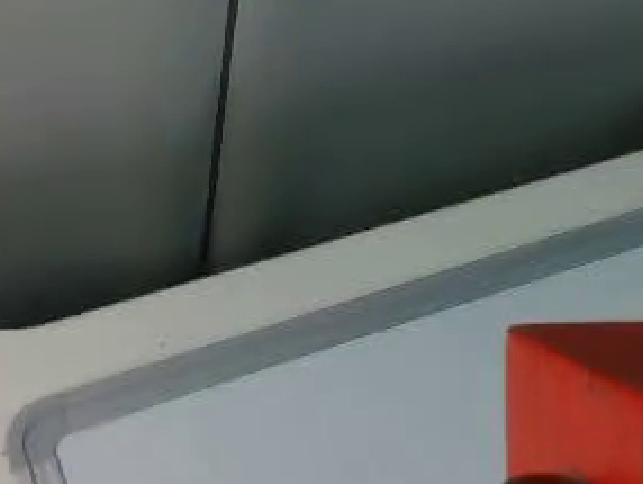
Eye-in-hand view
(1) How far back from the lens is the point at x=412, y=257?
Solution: 60.0 centimeters
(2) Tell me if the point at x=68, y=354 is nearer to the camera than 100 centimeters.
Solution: yes
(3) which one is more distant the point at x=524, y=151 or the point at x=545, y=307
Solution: the point at x=524, y=151
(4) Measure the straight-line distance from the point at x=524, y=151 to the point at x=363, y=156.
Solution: 10.9 centimeters
